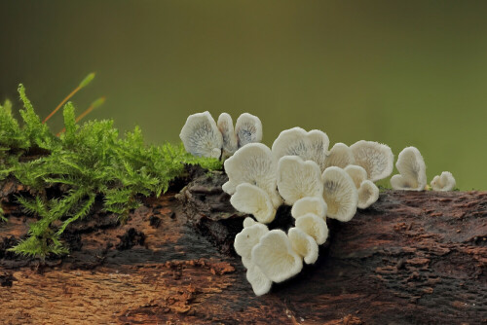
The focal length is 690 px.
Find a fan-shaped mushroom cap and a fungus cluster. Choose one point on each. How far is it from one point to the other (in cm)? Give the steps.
Fan-shaped mushroom cap: pixel (252, 170), depth ~ 11.4 cm
Fungus cluster: pixel (297, 186), depth ~ 11.0 cm
Gap in the image plane ~ 0.8 cm
Depth gap = 11.4 - 11.0 = 0.4 cm
Distance = sqrt(gap in the image plane**2 + depth gap**2) = sqrt(0.8**2 + 0.4**2) = 0.9 cm
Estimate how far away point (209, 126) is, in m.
0.125
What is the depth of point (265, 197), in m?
0.110
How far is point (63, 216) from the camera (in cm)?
12.5
